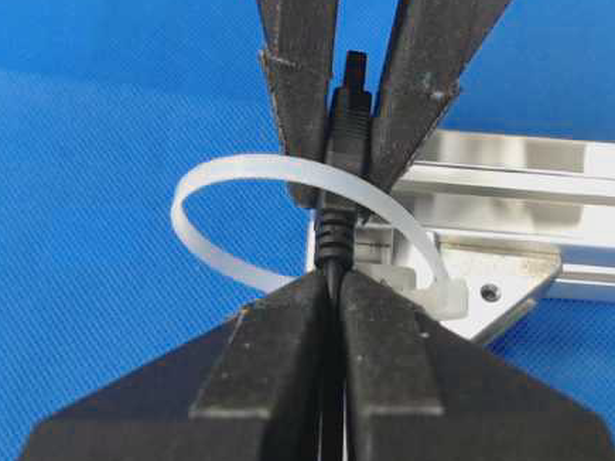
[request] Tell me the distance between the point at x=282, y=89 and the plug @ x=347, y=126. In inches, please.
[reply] Around 0.6 inches.
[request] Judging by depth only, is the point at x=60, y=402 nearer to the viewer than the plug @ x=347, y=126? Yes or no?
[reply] No.
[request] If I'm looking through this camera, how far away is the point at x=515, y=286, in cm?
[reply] It's about 20.9 centimeters away.
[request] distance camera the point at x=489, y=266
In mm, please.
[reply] Close to 211 millimeters.
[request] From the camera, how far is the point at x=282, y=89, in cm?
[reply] 15.8 centimeters, roughly.
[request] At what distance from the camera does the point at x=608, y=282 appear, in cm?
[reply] 22.2 centimeters, roughly.
